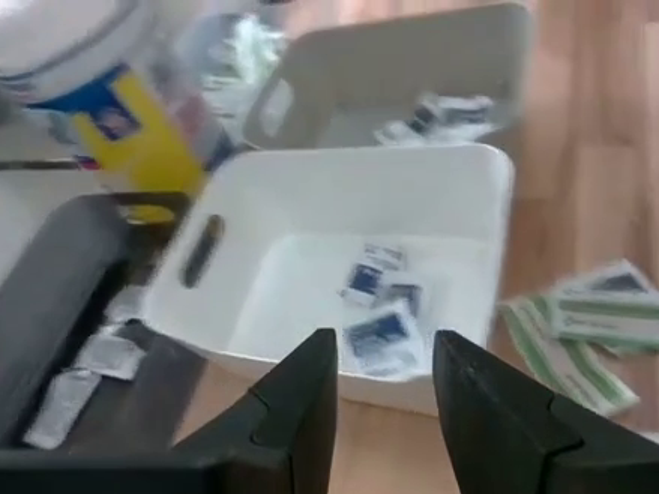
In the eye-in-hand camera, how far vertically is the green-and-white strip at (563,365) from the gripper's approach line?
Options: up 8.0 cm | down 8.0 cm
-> down 8.0 cm
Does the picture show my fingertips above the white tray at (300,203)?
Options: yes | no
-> no
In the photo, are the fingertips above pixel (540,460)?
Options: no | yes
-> yes
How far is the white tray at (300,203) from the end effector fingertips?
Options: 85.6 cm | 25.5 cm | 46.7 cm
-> 25.5 cm
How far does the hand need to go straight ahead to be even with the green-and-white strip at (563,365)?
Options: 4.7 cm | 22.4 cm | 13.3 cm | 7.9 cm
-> 13.3 cm
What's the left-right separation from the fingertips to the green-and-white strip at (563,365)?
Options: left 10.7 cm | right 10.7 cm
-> right 10.7 cm
